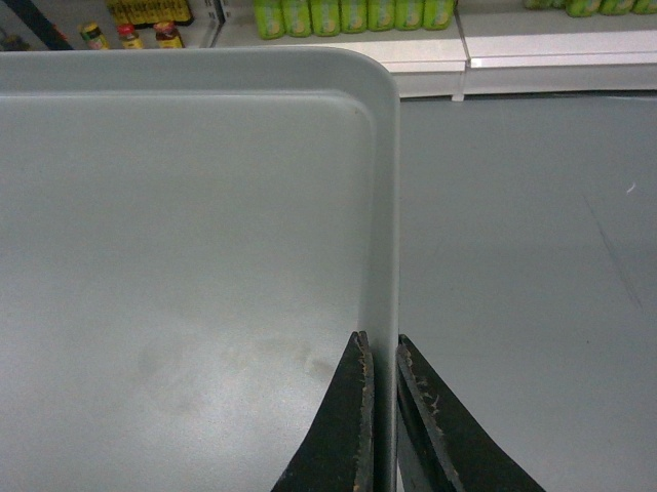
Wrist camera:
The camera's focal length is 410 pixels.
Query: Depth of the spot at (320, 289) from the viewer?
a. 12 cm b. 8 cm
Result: a. 12 cm
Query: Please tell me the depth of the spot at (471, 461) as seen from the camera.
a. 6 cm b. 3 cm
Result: a. 6 cm
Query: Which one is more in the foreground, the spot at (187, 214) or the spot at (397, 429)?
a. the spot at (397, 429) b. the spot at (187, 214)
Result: a. the spot at (397, 429)
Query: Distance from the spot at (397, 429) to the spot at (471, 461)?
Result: 3 cm
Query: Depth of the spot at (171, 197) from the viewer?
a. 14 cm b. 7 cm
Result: a. 14 cm
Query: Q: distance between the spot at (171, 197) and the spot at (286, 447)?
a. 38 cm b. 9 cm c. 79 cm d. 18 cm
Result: b. 9 cm
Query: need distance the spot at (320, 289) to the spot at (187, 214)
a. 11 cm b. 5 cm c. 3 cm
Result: b. 5 cm
